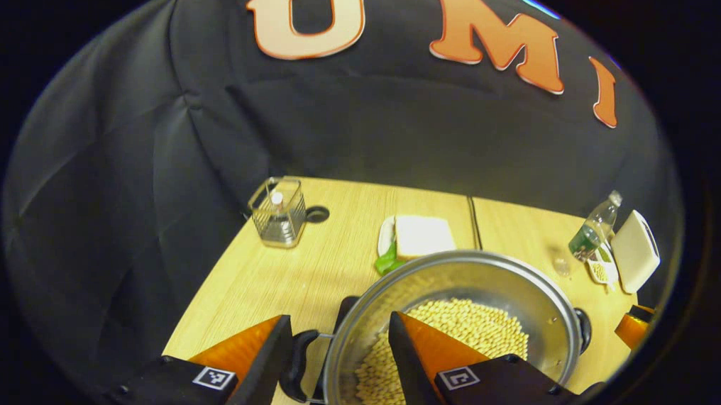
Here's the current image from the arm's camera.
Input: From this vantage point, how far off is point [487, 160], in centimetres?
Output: The depth is 45.3 centimetres.
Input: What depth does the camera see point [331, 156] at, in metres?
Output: That's 0.529 metres.
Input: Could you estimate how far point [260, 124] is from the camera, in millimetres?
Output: The camera is 475 millimetres from point [260, 124].
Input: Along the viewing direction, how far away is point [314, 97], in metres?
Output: 0.420 metres from the camera.
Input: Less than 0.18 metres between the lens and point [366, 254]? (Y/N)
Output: N.
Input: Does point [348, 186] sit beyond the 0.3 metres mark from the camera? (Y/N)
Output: Y.
